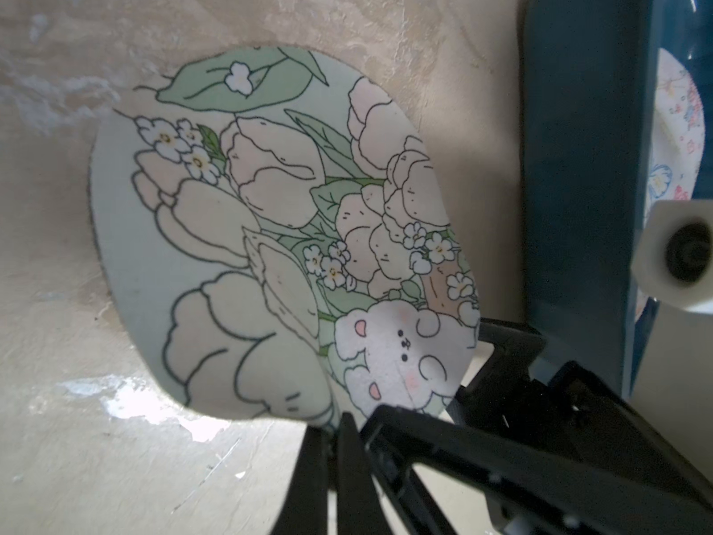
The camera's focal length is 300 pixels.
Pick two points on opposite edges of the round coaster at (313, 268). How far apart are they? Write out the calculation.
Actual span: about 13.1 cm
Edge pixels: (216, 55), (337, 420)
Apparent span = sqrt((337 - 216)^2 + (420 - 55)^2) = 385 px
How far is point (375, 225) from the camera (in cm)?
15.3
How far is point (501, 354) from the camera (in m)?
0.159
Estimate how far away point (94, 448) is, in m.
0.122
